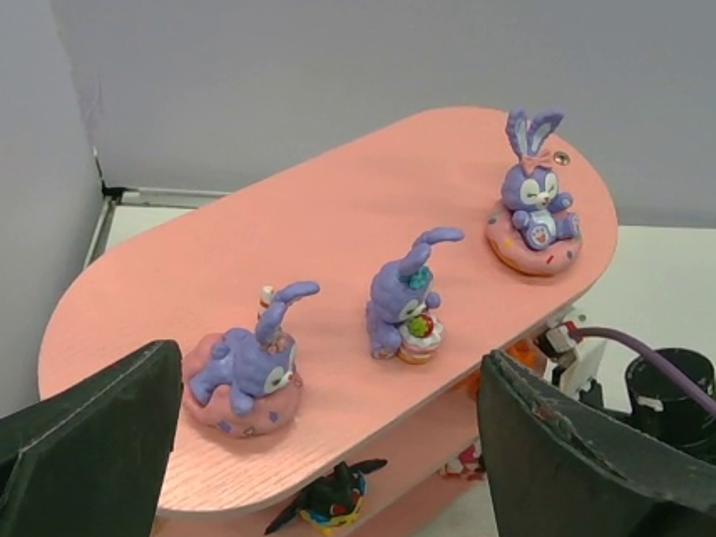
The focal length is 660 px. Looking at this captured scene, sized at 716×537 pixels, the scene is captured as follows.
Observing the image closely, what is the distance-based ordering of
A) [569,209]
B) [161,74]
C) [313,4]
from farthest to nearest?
[161,74] > [313,4] > [569,209]

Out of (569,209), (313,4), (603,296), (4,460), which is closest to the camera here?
(4,460)

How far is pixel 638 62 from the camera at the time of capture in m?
0.778

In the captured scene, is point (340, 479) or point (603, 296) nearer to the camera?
point (340, 479)

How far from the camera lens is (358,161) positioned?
0.455 metres

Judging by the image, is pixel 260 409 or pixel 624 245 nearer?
pixel 260 409

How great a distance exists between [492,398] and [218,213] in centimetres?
30.7

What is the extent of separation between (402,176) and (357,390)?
0.537ft

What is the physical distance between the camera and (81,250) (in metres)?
0.854

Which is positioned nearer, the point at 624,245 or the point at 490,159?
the point at 490,159

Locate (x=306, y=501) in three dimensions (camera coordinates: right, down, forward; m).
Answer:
(-0.034, 0.156, 0.437)

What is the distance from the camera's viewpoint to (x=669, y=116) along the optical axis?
83.8cm

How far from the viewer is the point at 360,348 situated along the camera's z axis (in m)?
0.372

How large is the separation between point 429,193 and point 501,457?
33.4cm

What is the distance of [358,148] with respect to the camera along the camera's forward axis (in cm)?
46.3

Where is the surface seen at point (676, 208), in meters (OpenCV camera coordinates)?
(0.466, -0.088, 0.966)

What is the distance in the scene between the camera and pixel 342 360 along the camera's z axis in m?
0.366

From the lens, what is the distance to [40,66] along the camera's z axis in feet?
2.309

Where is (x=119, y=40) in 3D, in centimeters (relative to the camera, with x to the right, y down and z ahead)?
(-27.3, -26.1, 75.4)

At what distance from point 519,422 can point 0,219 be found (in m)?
0.640

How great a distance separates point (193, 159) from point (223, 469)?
0.641 meters

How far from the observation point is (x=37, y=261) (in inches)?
28.20

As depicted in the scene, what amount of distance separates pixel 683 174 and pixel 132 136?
2.454 feet
